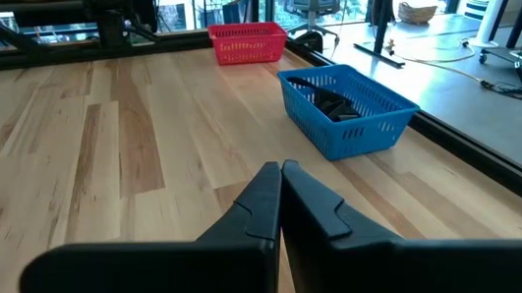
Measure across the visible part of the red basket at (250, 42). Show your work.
Real span ~ 13.7 cm
Edges: (213, 45), (284, 41)
Apparent span = sqrt((284 - 213)**2 + (45 - 41)**2) = 71 px
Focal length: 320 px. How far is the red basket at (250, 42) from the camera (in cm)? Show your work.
Depth = focal length * real span / apparent span = 320 * 13.7 / 71 = 61.7 cm
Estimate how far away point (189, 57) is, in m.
0.679
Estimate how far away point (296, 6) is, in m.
3.451
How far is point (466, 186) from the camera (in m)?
0.320
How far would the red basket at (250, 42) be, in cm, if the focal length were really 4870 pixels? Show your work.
Depth = focal length * real span / apparent span = 4870 * 13.7 / 71 = 939.7 cm
